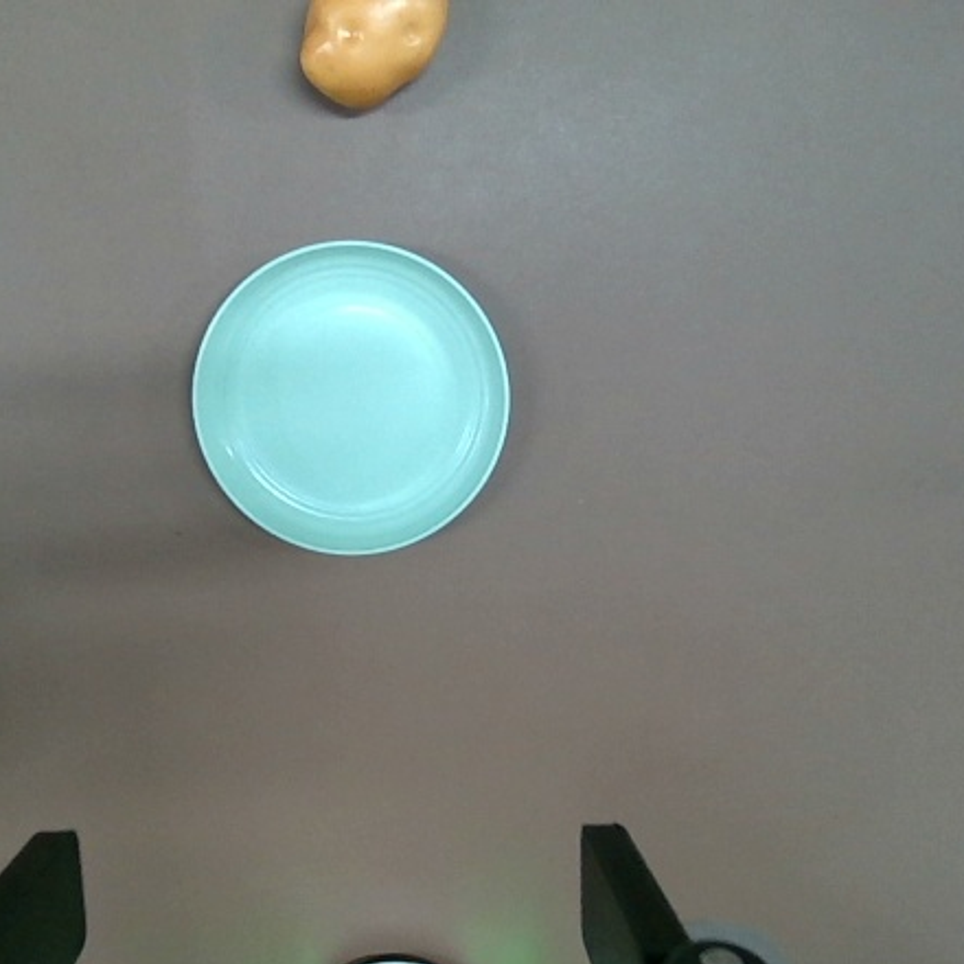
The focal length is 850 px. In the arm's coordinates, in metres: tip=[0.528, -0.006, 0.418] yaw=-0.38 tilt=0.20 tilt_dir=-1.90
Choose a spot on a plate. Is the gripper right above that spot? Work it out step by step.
Plate: pixel (351, 399)
Going straight down, the gripper lands at: (372, 405)
Offset right in the picture ≈ -0.014 m
Offset up in the picture ≈ 0.004 m
Picture right, in the arm's axes = (cos(yaw), sin(yaw)) = (cos(-0.38), sin(-0.38)) = (0.929, -0.371)
Picture up, in the arm's axes = (-sin(yaw), cos(yaw)) = (0.371, 0.929)
Move = offset right × picture right + offset up × picture up = -0.014 × (0.929, -0.371) + 0.004 × (0.371, 0.929) = (-0.012, 0.009) m
New position = tip + move = (0.528, -0.006) + (-0.012, 0.009) = (0.516, 0.003) m
Length of the move = √((-0.012)² + 0.009²) = 0.015 m
Lined up (within 0.02 m)? 0.015 < 0.02, so yes
